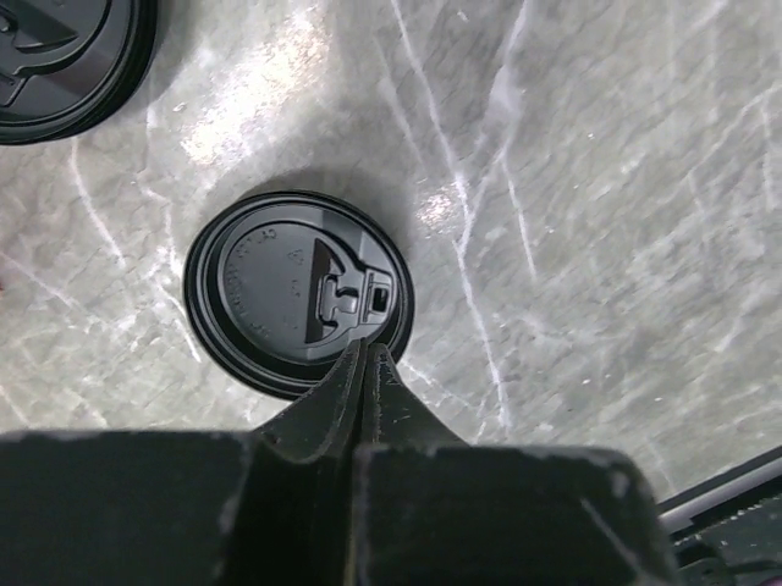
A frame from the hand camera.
What is the fingertip distance to the lid at (295, 275)? 0.061 m from the fingertips.
